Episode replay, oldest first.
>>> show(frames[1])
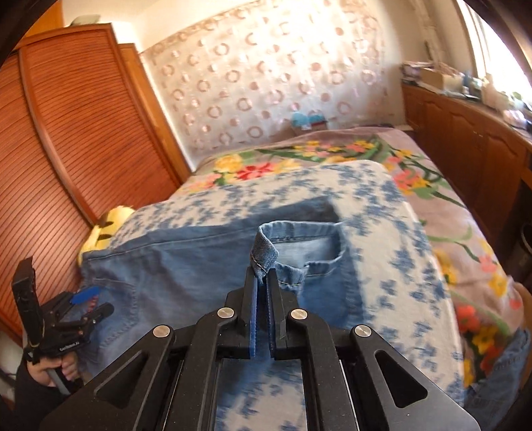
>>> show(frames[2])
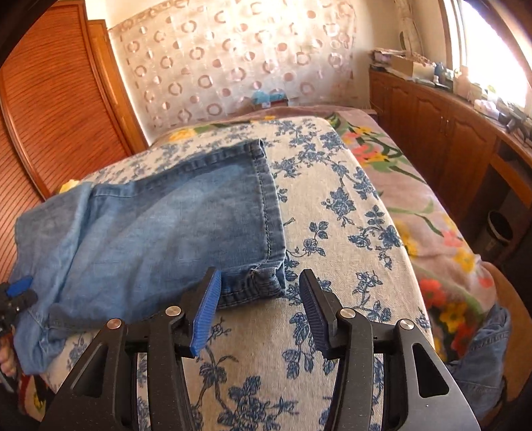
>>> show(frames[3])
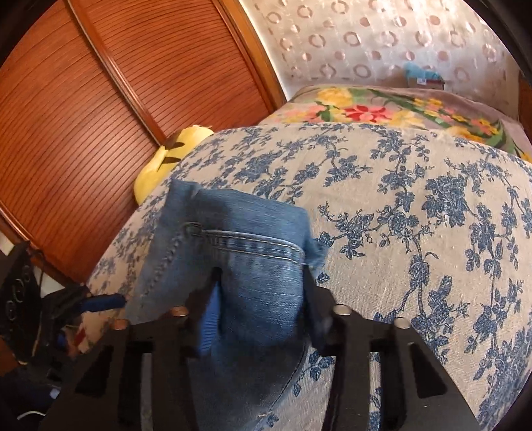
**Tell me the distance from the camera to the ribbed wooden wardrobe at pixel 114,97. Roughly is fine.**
~542 millimetres

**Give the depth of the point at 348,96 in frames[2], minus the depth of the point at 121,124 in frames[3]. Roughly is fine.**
1049 millimetres

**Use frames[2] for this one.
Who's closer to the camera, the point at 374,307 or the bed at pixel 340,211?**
The point at 374,307

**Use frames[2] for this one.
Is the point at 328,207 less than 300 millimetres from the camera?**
Yes

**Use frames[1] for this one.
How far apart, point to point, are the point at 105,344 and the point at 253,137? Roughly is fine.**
~2116 millimetres

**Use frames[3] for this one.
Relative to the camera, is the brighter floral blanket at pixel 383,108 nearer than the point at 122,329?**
No

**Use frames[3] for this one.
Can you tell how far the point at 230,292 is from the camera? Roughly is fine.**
~93 millimetres

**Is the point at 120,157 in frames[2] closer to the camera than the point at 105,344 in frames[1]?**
No

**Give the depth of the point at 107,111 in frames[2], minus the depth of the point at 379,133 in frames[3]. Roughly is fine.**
676 millimetres

